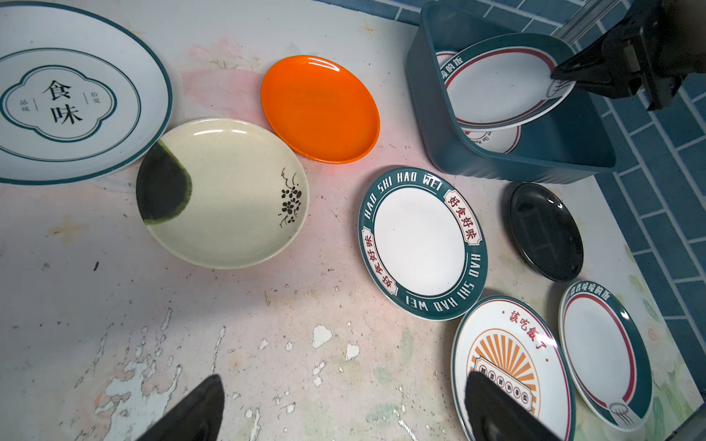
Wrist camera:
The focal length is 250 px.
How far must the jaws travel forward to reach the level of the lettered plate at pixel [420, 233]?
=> 23 cm.
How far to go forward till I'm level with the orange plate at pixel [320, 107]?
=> 30 cm.
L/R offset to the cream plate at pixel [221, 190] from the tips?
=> 12 cm left.
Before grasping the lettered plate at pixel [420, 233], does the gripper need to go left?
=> No.
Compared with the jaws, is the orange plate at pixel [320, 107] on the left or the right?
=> Left.
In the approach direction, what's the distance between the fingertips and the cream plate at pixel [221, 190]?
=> 19 cm.
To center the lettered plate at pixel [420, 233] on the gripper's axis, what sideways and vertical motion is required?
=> 10 cm right, then 5 cm down.
